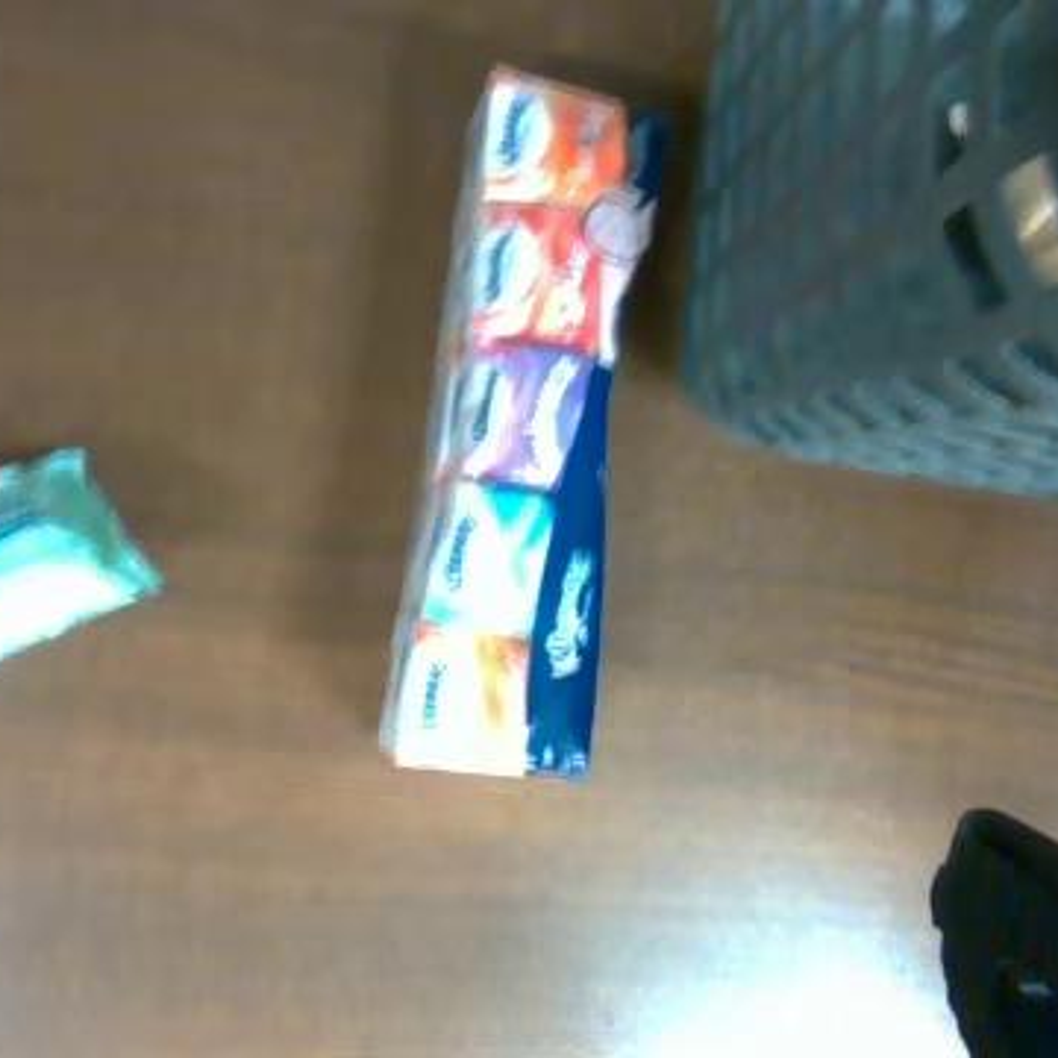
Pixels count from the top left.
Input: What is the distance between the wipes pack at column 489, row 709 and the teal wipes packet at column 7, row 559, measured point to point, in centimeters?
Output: 17
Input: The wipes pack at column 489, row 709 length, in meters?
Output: 0.26
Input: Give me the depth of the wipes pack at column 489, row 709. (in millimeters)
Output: 345
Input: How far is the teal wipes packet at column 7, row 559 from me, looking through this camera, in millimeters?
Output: 318
